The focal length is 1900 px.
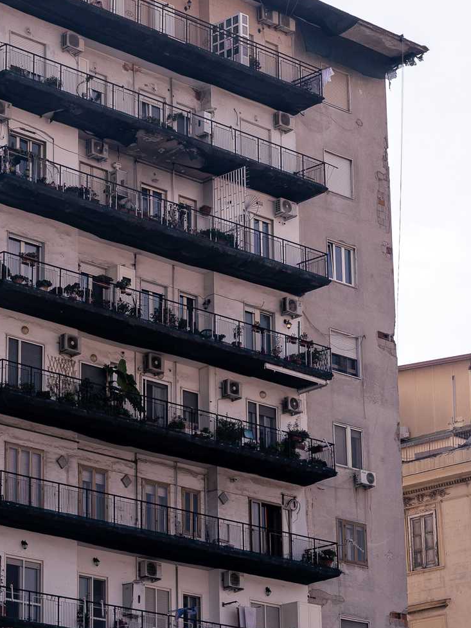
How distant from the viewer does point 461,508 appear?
6337 centimetres

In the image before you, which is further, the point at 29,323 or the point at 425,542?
the point at 425,542

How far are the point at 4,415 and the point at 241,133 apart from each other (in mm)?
12881

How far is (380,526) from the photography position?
5654cm

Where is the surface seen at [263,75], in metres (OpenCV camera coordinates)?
(0.81, -7.00, 55.51)

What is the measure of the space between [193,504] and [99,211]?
8508 mm

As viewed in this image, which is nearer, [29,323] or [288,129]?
[29,323]

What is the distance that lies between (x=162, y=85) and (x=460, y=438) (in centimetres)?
1826

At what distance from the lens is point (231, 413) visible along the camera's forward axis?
5323 centimetres

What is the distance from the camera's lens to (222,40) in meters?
56.4

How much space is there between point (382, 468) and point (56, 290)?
13.7 metres

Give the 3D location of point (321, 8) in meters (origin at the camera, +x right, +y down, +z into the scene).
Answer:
(2.69, -9.54, 59.01)

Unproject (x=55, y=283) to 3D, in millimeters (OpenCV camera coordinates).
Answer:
(-4659, -800, 49201)

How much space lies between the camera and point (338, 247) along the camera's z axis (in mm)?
58391

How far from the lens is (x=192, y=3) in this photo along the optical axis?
56.8 meters

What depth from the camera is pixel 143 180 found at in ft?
174

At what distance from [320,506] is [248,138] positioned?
36.3 ft

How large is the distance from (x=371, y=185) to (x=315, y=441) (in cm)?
941

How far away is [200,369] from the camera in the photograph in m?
53.0

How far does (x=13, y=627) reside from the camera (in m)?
44.4
